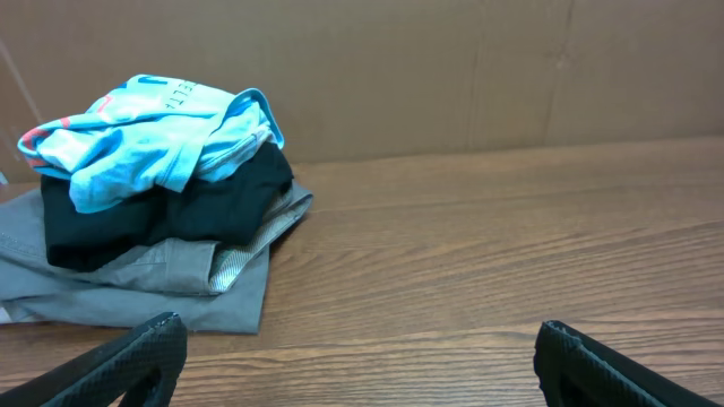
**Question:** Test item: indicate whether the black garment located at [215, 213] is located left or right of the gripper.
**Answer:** Left.

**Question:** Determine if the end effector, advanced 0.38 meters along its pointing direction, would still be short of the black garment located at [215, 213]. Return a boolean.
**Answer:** False

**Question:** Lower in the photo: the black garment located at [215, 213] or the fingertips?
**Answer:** The fingertips.

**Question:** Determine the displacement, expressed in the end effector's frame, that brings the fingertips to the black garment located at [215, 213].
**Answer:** Left: 0.127 meters / down: 0.075 meters / forward: 0.210 meters.

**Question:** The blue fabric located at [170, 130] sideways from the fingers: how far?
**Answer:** Left: 0.179 meters.

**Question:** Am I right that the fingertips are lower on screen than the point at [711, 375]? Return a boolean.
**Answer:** False.

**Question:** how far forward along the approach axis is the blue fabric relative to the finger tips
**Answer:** 0.265 meters.

